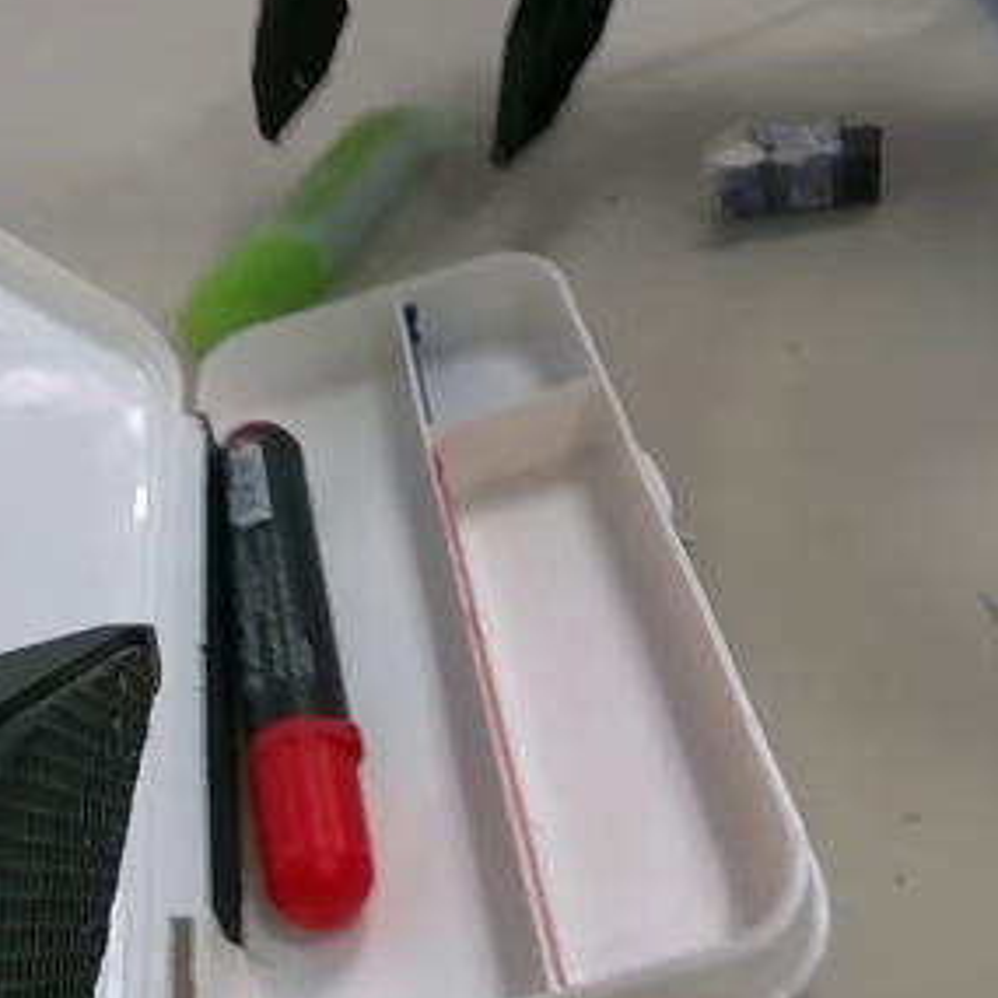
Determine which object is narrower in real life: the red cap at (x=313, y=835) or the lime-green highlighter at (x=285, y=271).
the red cap
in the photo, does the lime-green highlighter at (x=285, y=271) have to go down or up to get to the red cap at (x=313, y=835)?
down
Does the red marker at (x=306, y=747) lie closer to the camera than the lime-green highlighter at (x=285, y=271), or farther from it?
closer
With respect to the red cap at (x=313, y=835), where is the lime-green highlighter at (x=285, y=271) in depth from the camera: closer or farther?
farther
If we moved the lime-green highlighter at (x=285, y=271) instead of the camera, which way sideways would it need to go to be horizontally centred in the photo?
right
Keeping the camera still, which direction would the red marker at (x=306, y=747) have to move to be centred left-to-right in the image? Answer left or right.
right
